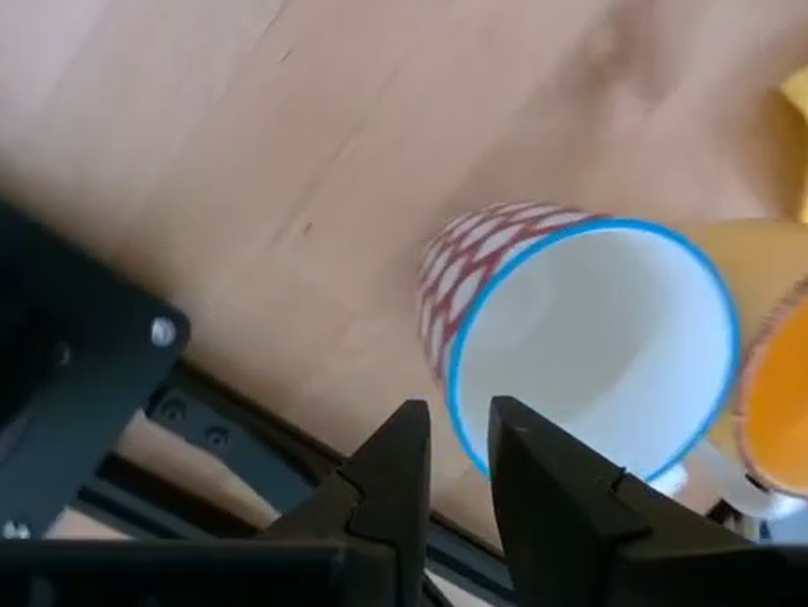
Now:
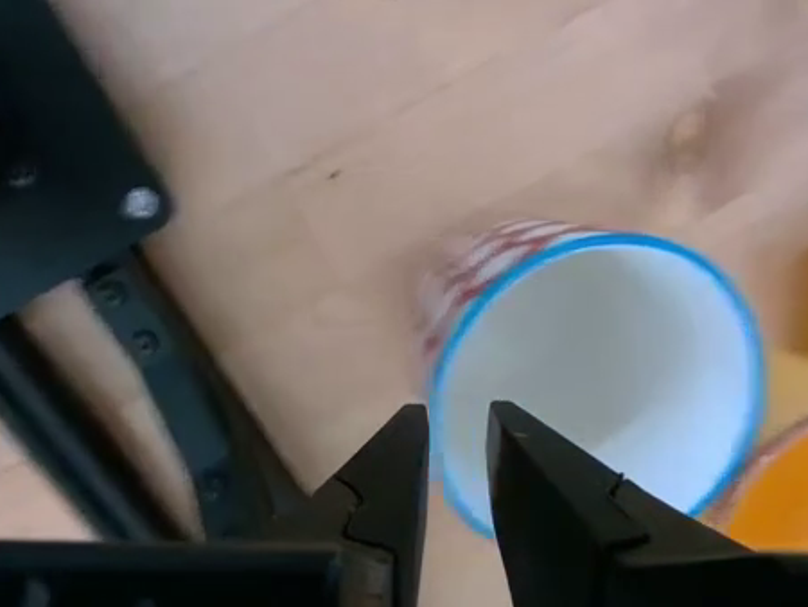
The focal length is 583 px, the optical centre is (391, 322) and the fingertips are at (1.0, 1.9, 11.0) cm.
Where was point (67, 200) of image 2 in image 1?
[106, 354]
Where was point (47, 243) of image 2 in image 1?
[105, 394]
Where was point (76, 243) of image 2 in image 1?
[127, 384]
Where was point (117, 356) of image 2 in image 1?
[202, 453]
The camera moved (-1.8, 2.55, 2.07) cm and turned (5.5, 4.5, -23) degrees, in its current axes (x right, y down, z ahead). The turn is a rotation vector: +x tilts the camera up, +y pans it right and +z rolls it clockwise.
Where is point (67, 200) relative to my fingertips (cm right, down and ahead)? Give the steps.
Match in image 1: (106, 354)
Lens distortion: small
Corrected for the turn = (106, 354) rotated by (-5.5, -4.5, 23) degrees = (47, 283)
Shift in y = 283 - 200 = 83 px
Pixels from centre = 283 - 322 = -39 px
Depth = (focal length · move down - pixels from centre · move ahead) / shift = (583 · 2.55 - (-39) · 2.07) / 83 = (1486.65 - (-80.73)) / 83 = 1567.38 / 83 = 18.9 cm
Right of the camera = (x - centre x) · depth / focal length = (67 - 391) · 18.9 / 583 = -10.5 cm
Down from the camera = (y - centre y) · depth / focal length = (200 - 322) · 18.9 / 583 = -4.0 cm
From the fingertips = (right, down, depth) - fingertips = (-10.5, -4.0, 18.9) - (1.0, 1.9, 11.0) = (-11.5, -5.9, 7.9) cm
Between the fingers? no
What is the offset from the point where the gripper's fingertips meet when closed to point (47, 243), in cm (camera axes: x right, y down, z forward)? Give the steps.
Match in image 1: (105, 394)
Lens distortion: small
Corrected for the turn = (105, 394) rotated by (-5.5, -4.5, 23) degrees = (27, 321)
Shift in y = 321 - 243 = 78 px
Pixels from centre = 321 - 322 = -1 px
Depth = (focal length · move down - pixels from centre · move ahead) / shift = (583 · 2.55 - (-1) · 2.07) / 78 = (1486.65 - (-2.07)) / 78 = 1488.72 / 78 = 19.1 cm
Right of the camera = (x - centre x) · depth / focal length = (47 - 391) · 19.1 / 583 = -11.3 cm
Down from the camera = (y - centre y) · depth / focal length = (243 - 322) · 19.1 / 583 = -2.6 cm
From the fingertips = (right, down, depth) - fingertips = (-11.3, -2.6, 19.1) - (1.0, 1.9, 11.0) = (-12.3, -4.5, 8.1) cm
Between the fingers? no
